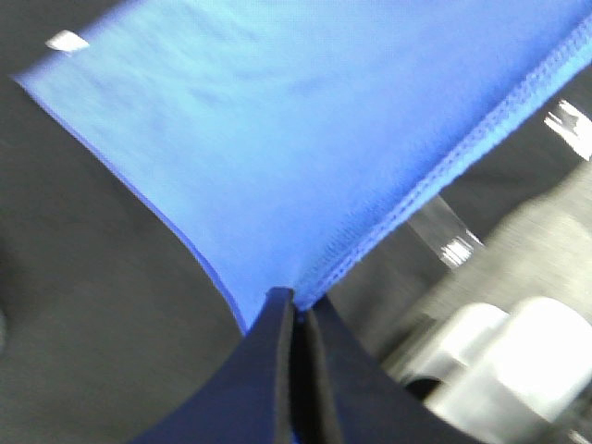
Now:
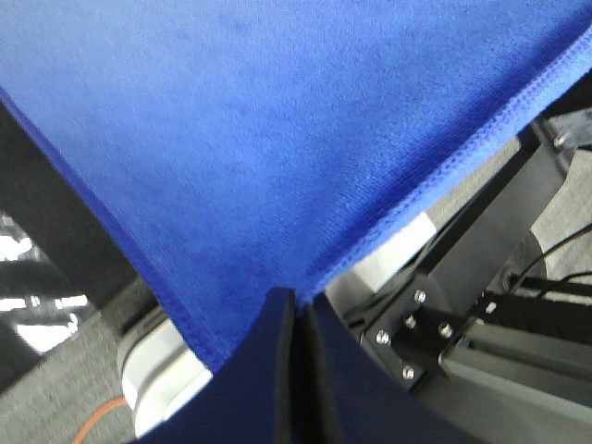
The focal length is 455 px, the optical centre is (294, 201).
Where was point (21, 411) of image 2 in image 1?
out of view
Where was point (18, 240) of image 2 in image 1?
hidden
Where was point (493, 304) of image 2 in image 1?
out of view
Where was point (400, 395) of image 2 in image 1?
on the gripper
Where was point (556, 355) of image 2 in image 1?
out of view
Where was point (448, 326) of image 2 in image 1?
out of view
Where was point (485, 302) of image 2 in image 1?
out of view
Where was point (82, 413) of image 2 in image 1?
out of view
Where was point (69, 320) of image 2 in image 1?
out of view
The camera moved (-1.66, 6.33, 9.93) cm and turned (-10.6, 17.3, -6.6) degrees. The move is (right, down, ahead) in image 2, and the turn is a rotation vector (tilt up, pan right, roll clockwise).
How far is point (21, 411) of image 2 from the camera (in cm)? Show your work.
Match in image 1: out of view, so can't triangulate
Depth by eye ≈ 85.1 cm
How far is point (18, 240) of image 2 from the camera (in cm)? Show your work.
Match in image 1: hidden, so can't triangulate
Depth by eye ≈ 30.3 cm
